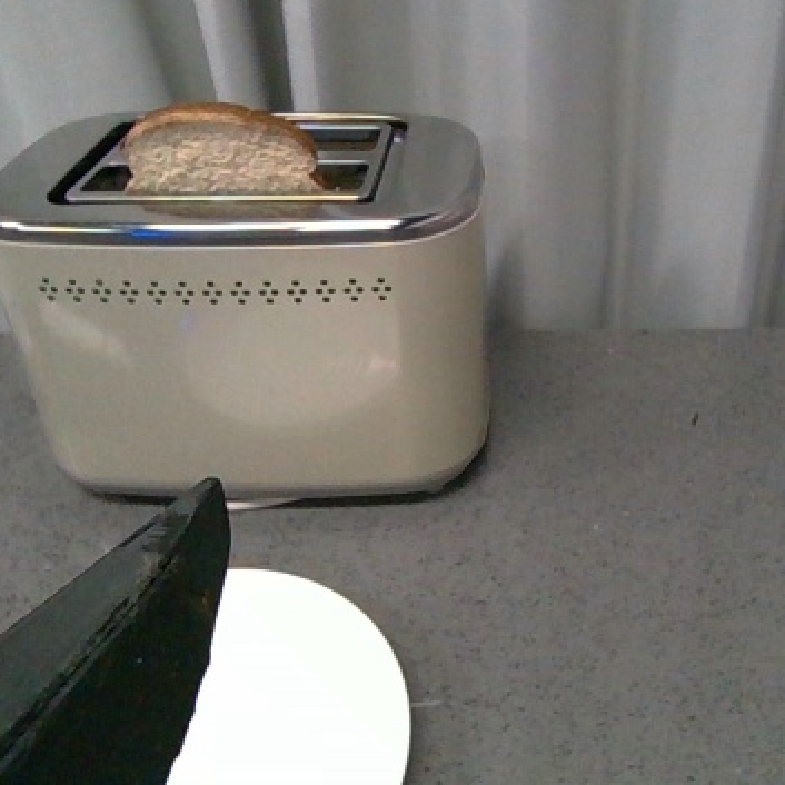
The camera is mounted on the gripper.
After a horizontal flip of this frame, like a selfie preview, where would the bread at <221, 150> appear: right or left?
Options: left | right
right
Scanning upward from the bottom edge of the image, which of the bread at <221, 150> or the toaster at <243, 348> do you hit first?
Options: the bread | the toaster
the toaster
